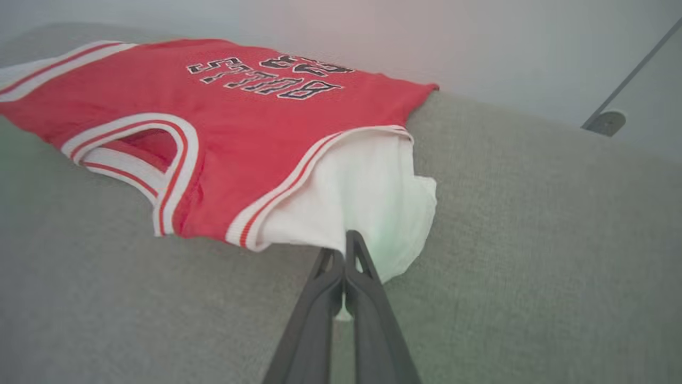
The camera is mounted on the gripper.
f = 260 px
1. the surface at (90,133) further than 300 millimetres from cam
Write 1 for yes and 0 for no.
0
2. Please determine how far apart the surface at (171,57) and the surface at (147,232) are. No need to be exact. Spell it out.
two hundred one millimetres
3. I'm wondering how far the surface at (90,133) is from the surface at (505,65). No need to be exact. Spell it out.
four hundred ninety-seven millimetres
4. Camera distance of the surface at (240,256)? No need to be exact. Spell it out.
one hundred eighty-five millimetres
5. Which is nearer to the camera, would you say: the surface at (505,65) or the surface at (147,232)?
the surface at (147,232)
